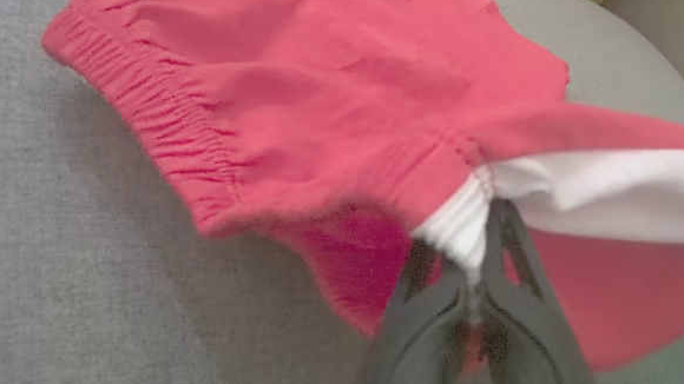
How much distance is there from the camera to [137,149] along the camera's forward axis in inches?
8.63

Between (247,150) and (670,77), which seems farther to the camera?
(670,77)

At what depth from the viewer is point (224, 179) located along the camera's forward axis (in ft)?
0.55

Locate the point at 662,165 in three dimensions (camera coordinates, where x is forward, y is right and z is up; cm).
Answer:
(10.9, 6.6, 0.5)

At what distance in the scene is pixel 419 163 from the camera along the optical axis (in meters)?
0.10

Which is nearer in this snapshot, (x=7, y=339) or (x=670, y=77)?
(x=7, y=339)

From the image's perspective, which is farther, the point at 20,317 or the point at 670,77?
the point at 670,77

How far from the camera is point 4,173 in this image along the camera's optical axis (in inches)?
7.67

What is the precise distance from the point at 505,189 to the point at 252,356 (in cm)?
12.4

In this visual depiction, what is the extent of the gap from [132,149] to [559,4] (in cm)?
51.2

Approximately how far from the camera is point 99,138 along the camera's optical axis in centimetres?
21.5

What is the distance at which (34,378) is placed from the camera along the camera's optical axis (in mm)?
170

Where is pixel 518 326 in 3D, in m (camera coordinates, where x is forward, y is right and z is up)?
(0.075, 0.023, -0.018)

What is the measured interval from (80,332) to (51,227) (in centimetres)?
3.4

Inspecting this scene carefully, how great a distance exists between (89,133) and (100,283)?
5.4 centimetres

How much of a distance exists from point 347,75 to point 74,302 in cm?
10.4

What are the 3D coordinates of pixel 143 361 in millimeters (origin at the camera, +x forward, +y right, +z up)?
(184, -56, -49)

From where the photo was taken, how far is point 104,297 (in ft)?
0.62

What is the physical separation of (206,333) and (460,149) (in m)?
0.12

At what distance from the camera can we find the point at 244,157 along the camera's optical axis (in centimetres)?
16.7

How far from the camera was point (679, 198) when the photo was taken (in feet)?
0.37
